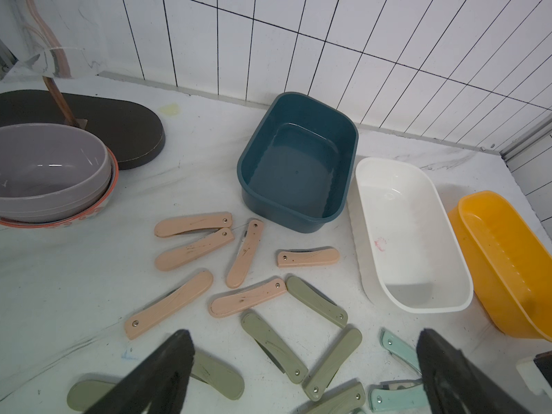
The pink knives @ (195, 249) sit 32 cm from the camera.
The distance between the camera and pixel (522, 313) comes out to 31 cm.
The real-world distance between the pink knives @ (195, 249) and pixel (522, 313) is approximately 48 cm.
In camera coordinates, pixel (226, 170) has a depth of 39 cm.
